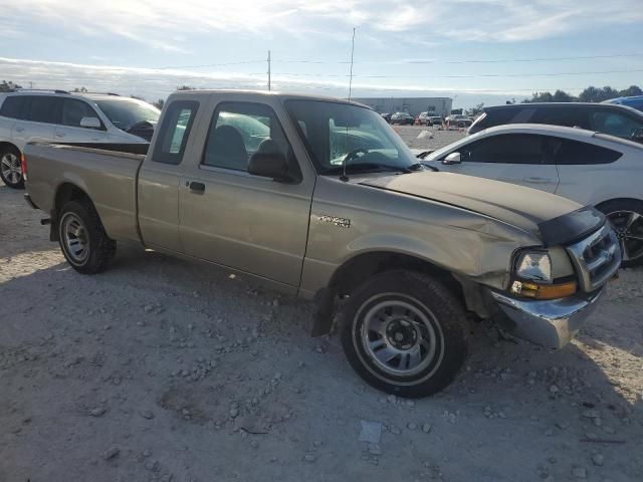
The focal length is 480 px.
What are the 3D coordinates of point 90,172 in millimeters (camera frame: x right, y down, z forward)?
(-2280, -681, 4781)

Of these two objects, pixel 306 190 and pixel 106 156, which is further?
pixel 106 156

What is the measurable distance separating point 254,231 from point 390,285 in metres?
1.17

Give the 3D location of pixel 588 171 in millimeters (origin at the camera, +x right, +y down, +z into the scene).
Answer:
(3196, -837, 5793)

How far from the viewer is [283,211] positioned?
11.4 ft

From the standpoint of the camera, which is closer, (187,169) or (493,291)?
(493,291)

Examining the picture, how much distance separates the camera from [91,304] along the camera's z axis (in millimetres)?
4398

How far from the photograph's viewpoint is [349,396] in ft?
10.5

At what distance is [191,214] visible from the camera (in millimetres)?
4023

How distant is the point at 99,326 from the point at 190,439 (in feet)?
5.60

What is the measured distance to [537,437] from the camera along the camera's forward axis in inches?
112

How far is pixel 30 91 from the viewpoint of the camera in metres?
9.81

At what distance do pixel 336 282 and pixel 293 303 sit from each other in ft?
4.09

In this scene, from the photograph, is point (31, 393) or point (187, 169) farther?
point (187, 169)

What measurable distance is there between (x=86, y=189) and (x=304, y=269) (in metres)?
2.73

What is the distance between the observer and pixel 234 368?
3.47 metres

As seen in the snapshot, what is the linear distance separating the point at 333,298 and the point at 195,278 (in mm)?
2198

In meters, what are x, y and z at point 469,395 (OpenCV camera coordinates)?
(1.00, 1.04, 3.25)

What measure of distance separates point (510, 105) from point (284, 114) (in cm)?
593

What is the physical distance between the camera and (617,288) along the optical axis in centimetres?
512

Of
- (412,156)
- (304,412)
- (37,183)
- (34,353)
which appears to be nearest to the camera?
(304,412)

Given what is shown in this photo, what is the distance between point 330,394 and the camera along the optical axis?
322 centimetres

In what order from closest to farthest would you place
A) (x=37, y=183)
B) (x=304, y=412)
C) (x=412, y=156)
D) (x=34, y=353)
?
(x=304, y=412) → (x=34, y=353) → (x=412, y=156) → (x=37, y=183)
